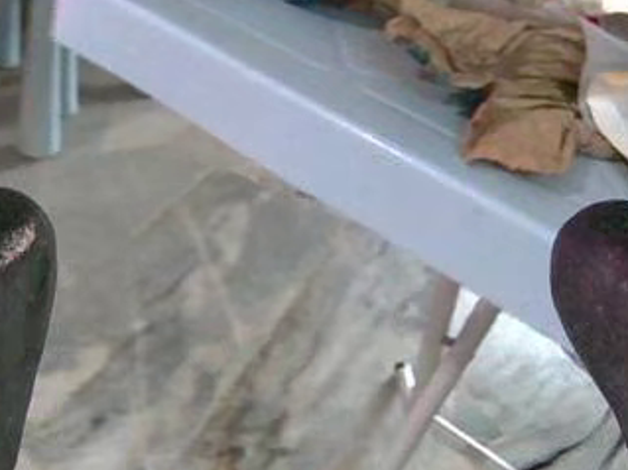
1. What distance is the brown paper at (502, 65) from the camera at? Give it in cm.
37.6
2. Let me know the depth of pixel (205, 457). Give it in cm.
106.6
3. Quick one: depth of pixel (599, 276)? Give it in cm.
9.7
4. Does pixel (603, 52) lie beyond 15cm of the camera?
Yes.
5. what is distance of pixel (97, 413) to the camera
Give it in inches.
42.3
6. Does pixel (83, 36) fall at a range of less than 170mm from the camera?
No.
